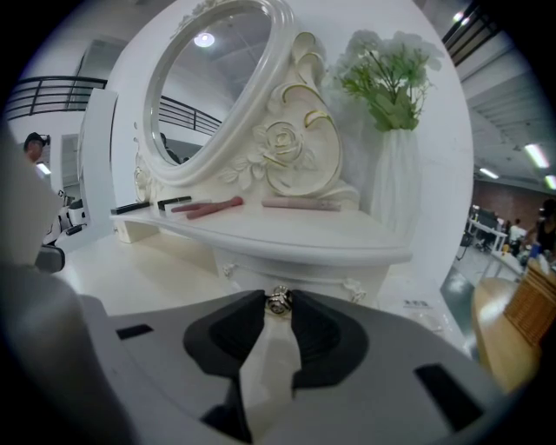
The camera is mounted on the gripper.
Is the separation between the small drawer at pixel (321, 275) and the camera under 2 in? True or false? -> False.
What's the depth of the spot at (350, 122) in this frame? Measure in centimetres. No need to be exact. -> In this image, the depth of the spot at (350, 122) is roughly 15 cm.
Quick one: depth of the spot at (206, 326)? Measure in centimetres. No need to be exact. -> The range from the camera to the spot at (206, 326) is 5 cm.
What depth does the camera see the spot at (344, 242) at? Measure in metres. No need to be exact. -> The estimated depth of the spot at (344, 242) from the camera is 0.09 m.
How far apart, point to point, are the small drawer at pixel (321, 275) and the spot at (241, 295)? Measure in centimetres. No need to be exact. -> The Euclidean distance from the small drawer at pixel (321, 275) to the spot at (241, 295) measures 7 cm.
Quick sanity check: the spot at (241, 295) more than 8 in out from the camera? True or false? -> False.
